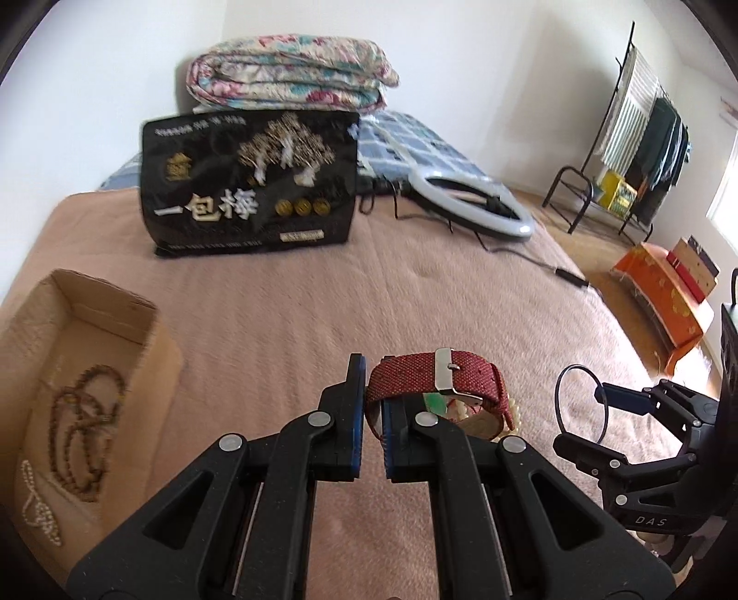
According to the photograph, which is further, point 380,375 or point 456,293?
point 456,293

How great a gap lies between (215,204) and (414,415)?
271 millimetres

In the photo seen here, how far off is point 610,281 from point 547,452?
1.609 m

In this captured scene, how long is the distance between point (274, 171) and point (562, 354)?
37.9cm

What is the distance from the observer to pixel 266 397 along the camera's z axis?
18.8 cm

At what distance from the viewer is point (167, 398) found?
0.507 feet

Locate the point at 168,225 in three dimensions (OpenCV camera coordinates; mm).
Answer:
(-210, -68, 236)

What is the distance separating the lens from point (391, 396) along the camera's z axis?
0.091 m

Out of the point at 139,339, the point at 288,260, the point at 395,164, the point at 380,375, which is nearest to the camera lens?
the point at 380,375

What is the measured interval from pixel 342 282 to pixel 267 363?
0.116 meters

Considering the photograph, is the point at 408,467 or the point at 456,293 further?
the point at 456,293

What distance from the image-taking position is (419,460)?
67 mm

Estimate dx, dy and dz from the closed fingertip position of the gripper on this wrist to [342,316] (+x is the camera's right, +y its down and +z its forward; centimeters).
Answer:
(-2.4, -1.2, 12.6)

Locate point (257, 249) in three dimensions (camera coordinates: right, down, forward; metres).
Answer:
(-0.122, -0.046, 0.289)

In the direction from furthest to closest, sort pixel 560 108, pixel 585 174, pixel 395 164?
pixel 585 174, pixel 560 108, pixel 395 164

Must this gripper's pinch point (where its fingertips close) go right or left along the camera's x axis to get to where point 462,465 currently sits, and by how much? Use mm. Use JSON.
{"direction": "right", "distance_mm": 23}

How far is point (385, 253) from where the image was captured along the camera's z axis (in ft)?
1.112

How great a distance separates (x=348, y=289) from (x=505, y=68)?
69.53 inches

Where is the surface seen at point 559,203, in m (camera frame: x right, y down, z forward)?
(1.524, -0.707, 1.837)

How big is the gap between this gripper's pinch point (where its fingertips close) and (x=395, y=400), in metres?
0.042

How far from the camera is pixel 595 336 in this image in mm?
311

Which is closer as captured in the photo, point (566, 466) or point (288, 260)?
point (566, 466)

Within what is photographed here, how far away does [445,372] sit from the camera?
0.090m

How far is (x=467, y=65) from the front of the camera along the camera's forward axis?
113.5 cm

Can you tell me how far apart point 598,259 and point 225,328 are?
1.963m

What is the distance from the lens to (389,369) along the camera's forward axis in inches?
3.88

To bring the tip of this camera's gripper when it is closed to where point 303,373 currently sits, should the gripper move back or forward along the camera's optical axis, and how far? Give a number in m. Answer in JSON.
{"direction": "forward", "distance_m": 0.078}
